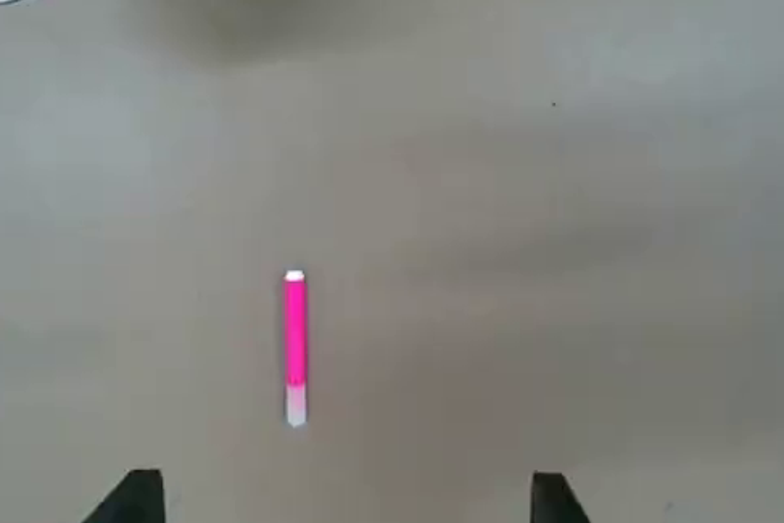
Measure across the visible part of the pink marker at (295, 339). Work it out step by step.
Real size ≈ 13.4 cm
Edge pixels: (295, 271), (297, 425)
Size in pixels = √((297 - 295)² + (425 - 271)²) = 154 px
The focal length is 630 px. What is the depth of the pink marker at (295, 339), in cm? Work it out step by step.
Depth = focal length × real size / size in pixels = 630 × 13.4 / 154 = 54.8 cm
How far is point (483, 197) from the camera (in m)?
0.51
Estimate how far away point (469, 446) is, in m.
0.56
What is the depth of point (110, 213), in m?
0.49
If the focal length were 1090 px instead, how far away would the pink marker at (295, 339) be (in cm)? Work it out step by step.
Depth = focal length × real size / size in pixels = 1090 × 13.4 / 154 = 94.8 cm
